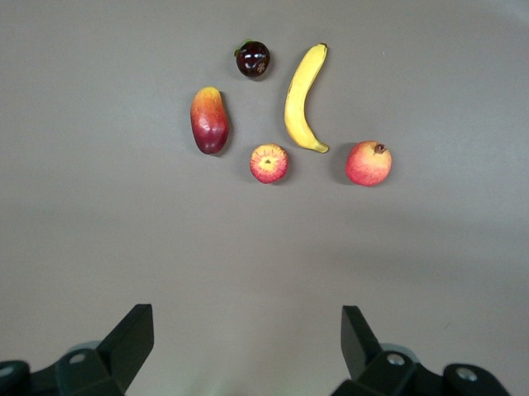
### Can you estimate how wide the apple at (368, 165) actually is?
7.4 cm.

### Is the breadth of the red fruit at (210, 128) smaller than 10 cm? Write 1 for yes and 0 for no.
1

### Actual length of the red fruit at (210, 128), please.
11.7 cm.

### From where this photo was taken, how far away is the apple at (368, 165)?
53.5 cm.

